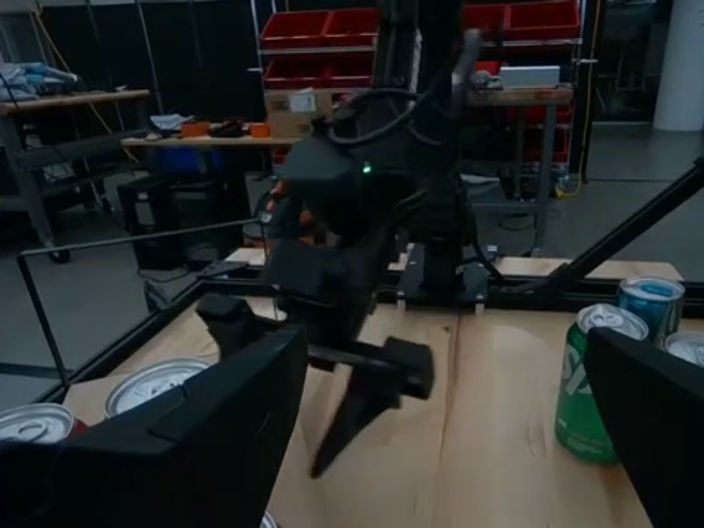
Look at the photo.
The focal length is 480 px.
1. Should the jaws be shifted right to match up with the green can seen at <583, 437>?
Yes.
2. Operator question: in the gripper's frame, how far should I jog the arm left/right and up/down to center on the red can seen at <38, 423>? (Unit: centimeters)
Left: 19.5 centimeters and down: 9.7 centimeters.
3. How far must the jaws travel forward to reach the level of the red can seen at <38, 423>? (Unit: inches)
3.8 inches.
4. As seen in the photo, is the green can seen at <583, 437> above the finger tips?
No.
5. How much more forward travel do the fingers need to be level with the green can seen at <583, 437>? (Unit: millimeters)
225 millimeters.
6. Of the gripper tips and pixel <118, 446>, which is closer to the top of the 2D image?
The gripper tips.
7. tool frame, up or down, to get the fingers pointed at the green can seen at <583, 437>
Down.
